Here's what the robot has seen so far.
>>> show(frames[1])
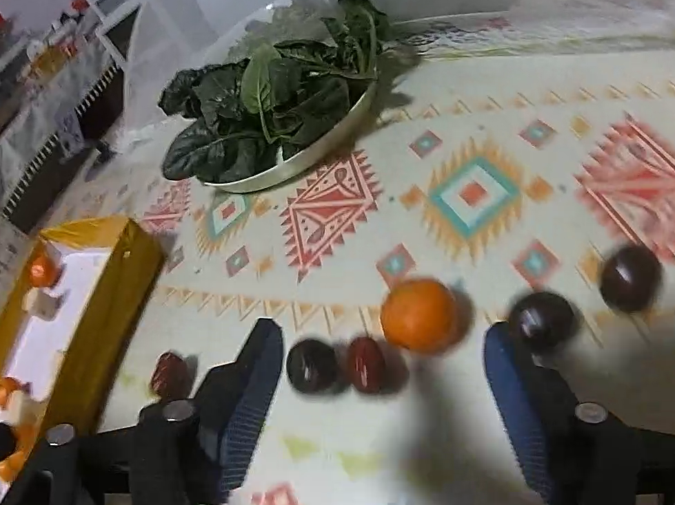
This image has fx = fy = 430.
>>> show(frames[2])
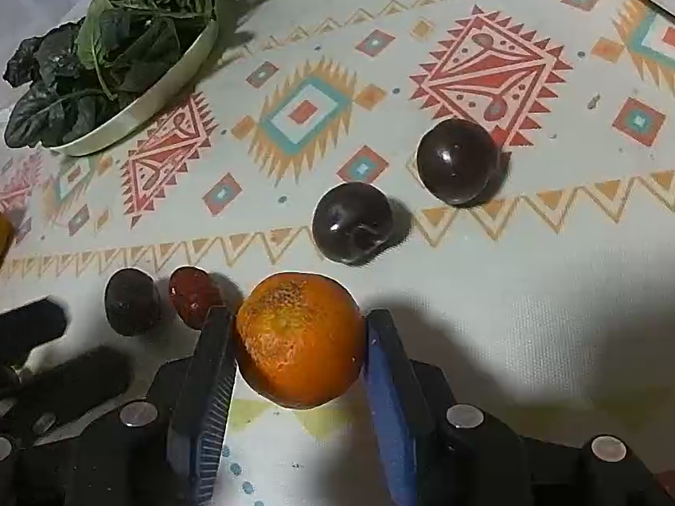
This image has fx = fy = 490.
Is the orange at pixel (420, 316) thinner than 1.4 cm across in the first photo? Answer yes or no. no
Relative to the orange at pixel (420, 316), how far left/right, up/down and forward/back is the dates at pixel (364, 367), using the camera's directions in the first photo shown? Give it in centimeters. left: 2.1 cm, down: 2.4 cm, forward: 0.8 cm
